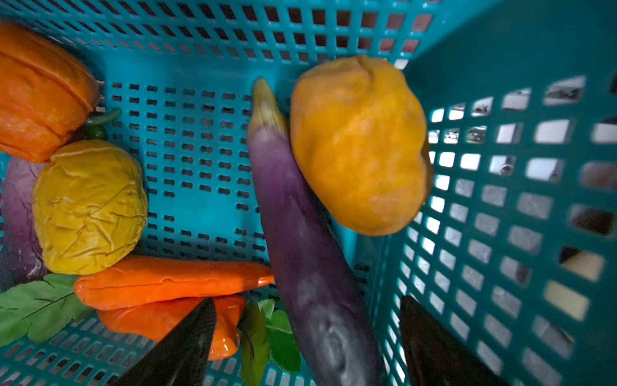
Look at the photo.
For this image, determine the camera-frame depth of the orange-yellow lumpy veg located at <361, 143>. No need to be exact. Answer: I'd say 9 cm.
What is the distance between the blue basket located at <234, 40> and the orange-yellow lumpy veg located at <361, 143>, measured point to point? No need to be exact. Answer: The distance is about 9 cm.
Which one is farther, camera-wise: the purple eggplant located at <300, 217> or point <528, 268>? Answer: I'd go with the purple eggplant located at <300, 217>.
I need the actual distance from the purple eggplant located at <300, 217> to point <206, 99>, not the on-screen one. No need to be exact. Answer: roughly 11 cm
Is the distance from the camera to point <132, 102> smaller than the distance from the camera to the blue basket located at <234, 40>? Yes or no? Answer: No.
